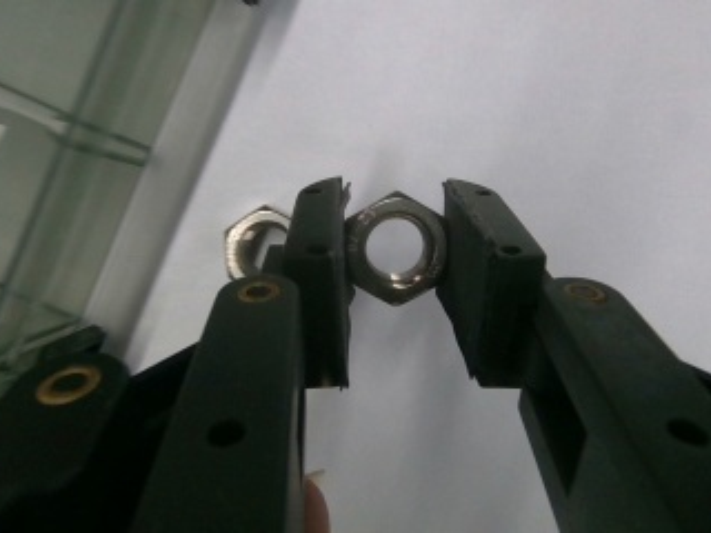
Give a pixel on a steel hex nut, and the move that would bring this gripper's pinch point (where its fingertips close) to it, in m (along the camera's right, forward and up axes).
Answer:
(401, 247), offset (0.005, 0.018, 0.000)

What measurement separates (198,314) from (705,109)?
0.500ft

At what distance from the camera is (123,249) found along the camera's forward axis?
129mm

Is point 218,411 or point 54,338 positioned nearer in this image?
point 218,411

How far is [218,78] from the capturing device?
127 millimetres

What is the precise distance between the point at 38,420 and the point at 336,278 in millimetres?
47

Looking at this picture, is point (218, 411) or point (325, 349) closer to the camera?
point (218, 411)

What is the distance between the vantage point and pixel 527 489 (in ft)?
0.456

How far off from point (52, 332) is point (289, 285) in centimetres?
7.4

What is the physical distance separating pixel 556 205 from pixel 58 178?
0.134m

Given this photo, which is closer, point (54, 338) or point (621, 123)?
point (54, 338)

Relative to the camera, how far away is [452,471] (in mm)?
138

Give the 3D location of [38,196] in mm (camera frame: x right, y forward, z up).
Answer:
(-83, 128, 18)

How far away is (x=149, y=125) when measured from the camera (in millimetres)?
126

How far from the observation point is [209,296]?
0.431 feet

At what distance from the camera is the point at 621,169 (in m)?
0.133

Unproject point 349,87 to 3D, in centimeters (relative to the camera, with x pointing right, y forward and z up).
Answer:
(-0.1, 12.8, 4.8)

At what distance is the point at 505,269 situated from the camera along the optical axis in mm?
81
